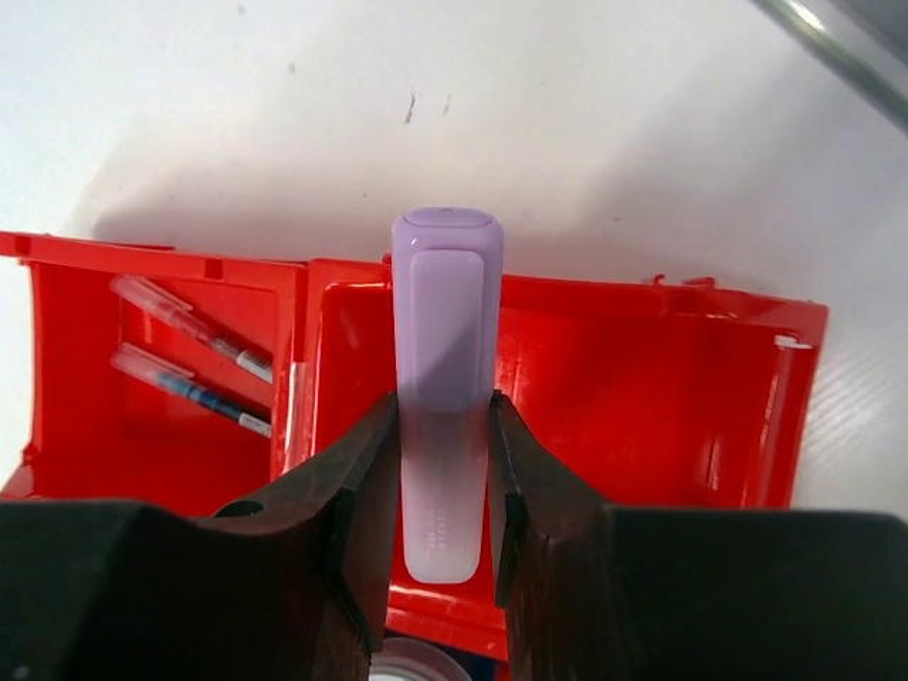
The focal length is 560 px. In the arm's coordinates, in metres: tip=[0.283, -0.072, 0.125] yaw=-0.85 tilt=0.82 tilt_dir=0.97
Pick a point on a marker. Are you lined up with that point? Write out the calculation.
Marker: at (136, 362)
Spot straight below the gripper: (444, 407)
Gap right in the image ≈ -0.204 m
Gap up in the image ≈ -0.007 m, after correcting for the viewing angle (in raw pixels, the point is above the landing spot)
Image right, in the arm's axes = (cos(yaw), sin(yaw)) = (cos(-0.85), sin(-0.85)) = (0.660, -0.751)
Image up, in the arm's axes = (-sin(yaw), cos(yaw)) = (0.751, 0.660)
Move = gap right × image right + gap up × image up = -0.204 × (0.660, -0.751) + (-0.007) × (0.751, 0.660) = (-0.140, 0.149) m
New position = tip + move = (0.283, -0.072) + (-0.140, 0.149) = (0.143, 0.077) m
Length of the move = √((-0.140)² + 0.149²) = 0.204 m
Lined up (within 0.02 m)? 0.204 ≥ 0.02, so no
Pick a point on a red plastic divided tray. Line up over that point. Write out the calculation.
Red plastic divided tray: at (667, 390)
Spot straight below the gripper: (444, 407)
Gap right in the image ≈ 0.065 m
Gap up in the image ≈ -0.013 m, after correcting for the viewing angle (in raw pixels, the point is above the landing spot)
Image right, in the arm's axes = (cos(yaw), sin(yaw)) = (cos(-0.85), sin(-0.85)) = (0.660, -0.751)
Image up, in the arm's axes = (-sin(yaw), cos(yaw)) = (0.751, 0.660)
Move = gap right × image right + gap up × image up = 0.065 × (0.660, -0.751) + (-0.013) × (0.751, 0.660) = (0.033, -0.057) m
New position = tip + move = (0.283, -0.072) + (0.033, -0.057) = (0.316, -0.129) m
Length of the move = √(0.033² + (-0.057)²) = 0.066 m
Lined up before moving (within 0.02 m)? 0.066 ≥ 0.02, so no
